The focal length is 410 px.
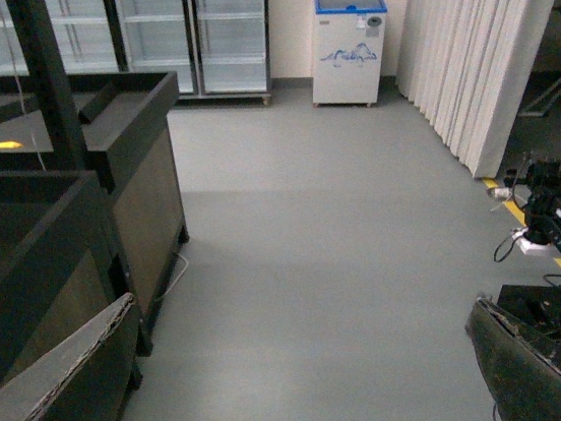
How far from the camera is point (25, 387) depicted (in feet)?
0.22

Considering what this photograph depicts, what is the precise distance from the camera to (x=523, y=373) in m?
0.08

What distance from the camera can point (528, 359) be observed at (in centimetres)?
7.9

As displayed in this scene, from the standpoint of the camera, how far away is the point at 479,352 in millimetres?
97

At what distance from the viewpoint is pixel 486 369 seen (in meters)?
0.09

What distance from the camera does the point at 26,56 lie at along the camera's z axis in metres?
0.80

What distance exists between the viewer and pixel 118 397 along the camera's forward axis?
3.45 inches

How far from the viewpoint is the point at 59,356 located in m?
0.07

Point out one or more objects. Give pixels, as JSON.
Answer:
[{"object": "fridges", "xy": [148, 22]}]
